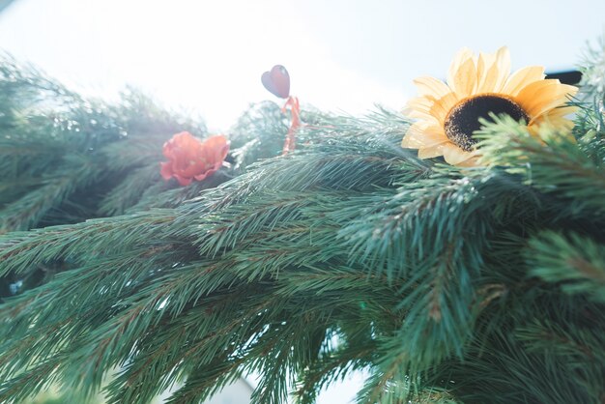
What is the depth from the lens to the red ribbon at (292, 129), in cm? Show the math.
Opposite edges: (291, 95), (292, 150)
Real span across the line of sight ≈ 5.6 cm
Apparent span = √((292 - 291)² + (150 - 95)²) = 55 px
Focal length ≈ 510 px
Distance from the camera = focal length × real span / apparent span = 510 × 5.6 / 55 = 51.9 cm
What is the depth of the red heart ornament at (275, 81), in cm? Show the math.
Opposite edges: (280, 64), (280, 98)
Real span across the line of sight ≈ 3.6 cm
Apparent span = 98 - 64 = 34 px
Distance from the camera = focal length × real span / apparent span = 510 × 3.6 / 34 = 54.0 cm
